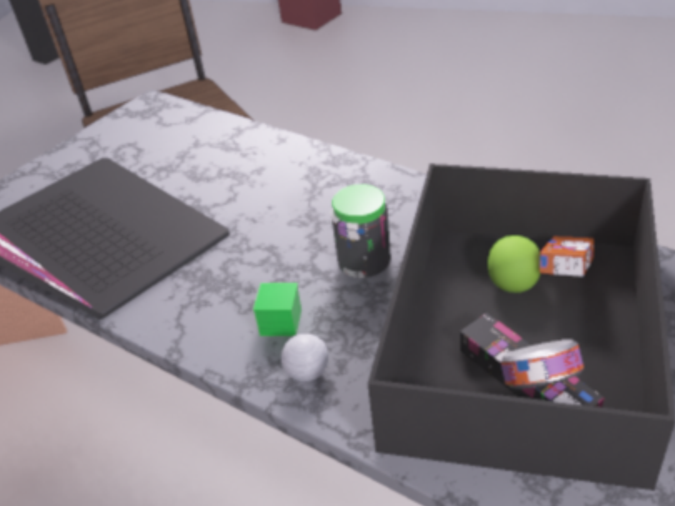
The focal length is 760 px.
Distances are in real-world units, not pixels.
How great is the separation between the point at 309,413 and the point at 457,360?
19.3 cm

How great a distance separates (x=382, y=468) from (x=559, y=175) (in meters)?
0.461

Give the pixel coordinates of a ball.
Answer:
(304, 357)

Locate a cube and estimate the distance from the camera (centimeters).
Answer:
(277, 310), 96.9 centimeters

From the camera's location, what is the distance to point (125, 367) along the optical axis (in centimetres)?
223.8

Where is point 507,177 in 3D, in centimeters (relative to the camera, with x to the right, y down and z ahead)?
(23.6, -10.5, 103.4)

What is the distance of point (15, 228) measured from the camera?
121.8cm

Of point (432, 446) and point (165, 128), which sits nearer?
point (432, 446)

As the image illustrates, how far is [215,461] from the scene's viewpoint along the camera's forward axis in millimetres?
1956

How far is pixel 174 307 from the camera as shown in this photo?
1064mm

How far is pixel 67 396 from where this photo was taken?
2.176 meters

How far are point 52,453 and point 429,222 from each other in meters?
1.414

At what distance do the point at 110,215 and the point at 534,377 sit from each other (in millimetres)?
739

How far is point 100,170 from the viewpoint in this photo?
1.324 meters

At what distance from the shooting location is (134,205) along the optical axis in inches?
48.68

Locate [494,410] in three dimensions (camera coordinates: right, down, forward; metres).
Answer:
(0.157, 0.158, 0.749)

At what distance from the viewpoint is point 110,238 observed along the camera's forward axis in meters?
1.174

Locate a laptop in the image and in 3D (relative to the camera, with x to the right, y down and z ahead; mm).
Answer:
(80, 233), at (-390, -30, 1191)
